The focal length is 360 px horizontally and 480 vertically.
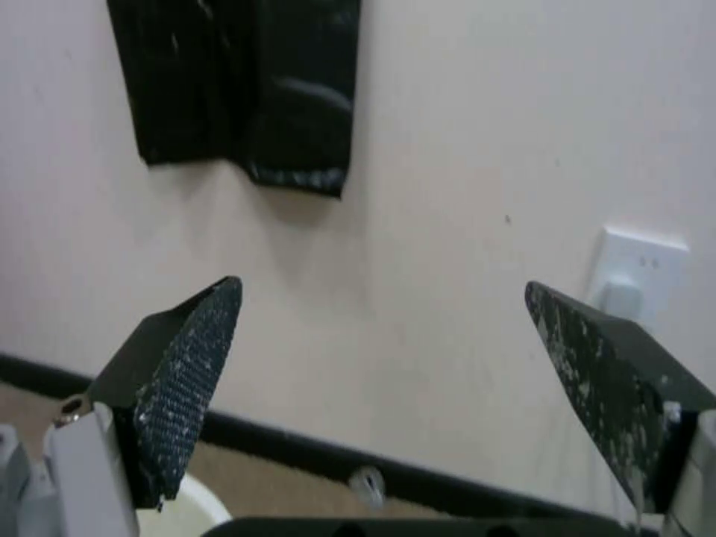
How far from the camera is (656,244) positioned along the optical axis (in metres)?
0.409

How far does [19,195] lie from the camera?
1.819ft

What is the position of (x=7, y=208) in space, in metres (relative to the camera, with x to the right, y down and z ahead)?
(-0.557, -0.071, 0.567)

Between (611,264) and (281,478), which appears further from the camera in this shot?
(281,478)

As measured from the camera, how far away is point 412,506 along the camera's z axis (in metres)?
0.579

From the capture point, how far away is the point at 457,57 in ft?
1.286

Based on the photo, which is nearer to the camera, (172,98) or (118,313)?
(172,98)

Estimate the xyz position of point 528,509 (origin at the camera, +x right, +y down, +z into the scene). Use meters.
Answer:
(0.261, 0.280, 0.555)

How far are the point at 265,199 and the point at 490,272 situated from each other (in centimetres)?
30.4

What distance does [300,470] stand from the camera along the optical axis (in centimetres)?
61.4

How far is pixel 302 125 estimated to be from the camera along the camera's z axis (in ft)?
1.279

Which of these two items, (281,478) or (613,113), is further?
(281,478)

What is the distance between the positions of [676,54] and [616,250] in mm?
158

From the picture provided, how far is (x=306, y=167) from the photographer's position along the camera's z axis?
15.78 inches

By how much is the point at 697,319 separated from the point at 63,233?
88.7cm

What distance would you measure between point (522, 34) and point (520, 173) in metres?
0.110

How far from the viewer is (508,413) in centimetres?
52.8

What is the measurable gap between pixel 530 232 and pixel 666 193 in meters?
0.141

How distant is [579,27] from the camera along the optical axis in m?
0.363

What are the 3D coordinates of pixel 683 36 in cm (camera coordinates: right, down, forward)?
(31.6, -17.0, 35.1)

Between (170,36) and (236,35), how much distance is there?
73mm
